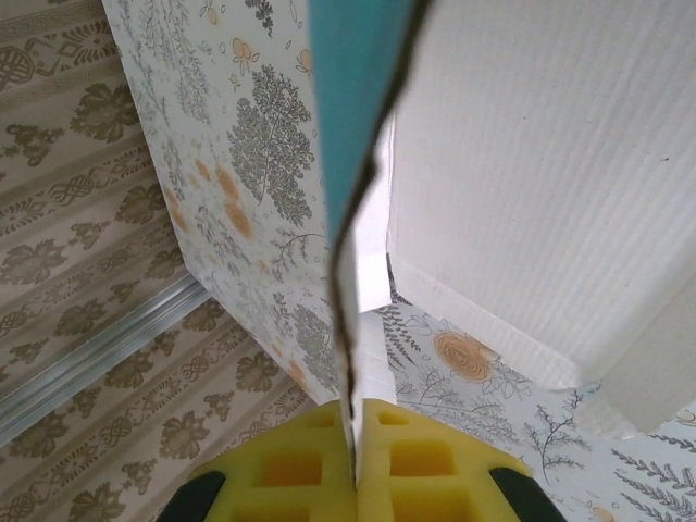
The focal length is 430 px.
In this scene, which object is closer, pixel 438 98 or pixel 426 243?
pixel 438 98

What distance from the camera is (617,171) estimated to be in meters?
0.140

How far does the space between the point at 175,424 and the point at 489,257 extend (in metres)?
0.583

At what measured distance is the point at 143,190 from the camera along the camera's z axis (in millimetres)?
522

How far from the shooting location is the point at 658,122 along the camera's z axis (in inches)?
4.88

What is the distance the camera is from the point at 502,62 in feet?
0.478

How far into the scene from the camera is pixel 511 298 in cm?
20.9

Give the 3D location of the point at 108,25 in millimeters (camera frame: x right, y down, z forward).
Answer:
(-212, -205, 366)

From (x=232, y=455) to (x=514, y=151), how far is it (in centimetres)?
14.4

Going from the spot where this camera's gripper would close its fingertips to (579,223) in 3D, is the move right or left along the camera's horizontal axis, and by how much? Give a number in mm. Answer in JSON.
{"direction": "right", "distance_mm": 86}

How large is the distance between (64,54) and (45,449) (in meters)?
0.519

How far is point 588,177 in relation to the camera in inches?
5.83

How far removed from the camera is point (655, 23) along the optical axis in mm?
112

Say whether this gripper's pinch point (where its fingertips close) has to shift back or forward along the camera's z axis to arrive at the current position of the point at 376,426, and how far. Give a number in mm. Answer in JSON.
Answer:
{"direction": "back", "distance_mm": 17}

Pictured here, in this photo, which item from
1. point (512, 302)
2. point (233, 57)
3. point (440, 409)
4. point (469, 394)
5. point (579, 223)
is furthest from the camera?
point (440, 409)

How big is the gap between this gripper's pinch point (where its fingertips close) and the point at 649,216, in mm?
121

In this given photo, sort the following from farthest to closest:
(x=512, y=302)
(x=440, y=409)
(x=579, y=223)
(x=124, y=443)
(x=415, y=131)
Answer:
1. (x=124, y=443)
2. (x=440, y=409)
3. (x=512, y=302)
4. (x=415, y=131)
5. (x=579, y=223)

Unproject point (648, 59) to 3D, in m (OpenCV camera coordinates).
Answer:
(0.083, -0.056, 0.117)

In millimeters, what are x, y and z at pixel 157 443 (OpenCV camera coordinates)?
(-279, 262, 604)

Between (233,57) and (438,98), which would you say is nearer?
(438,98)

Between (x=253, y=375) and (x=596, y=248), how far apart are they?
0.604 m

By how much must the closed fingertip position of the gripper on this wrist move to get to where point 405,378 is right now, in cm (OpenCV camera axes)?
(4.3, 6.1, 25.3)

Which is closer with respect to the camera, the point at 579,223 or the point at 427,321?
the point at 579,223

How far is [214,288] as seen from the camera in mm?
617

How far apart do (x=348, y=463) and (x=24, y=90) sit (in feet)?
1.419

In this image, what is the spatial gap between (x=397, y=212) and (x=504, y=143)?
0.259 ft

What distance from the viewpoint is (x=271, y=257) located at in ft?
1.293
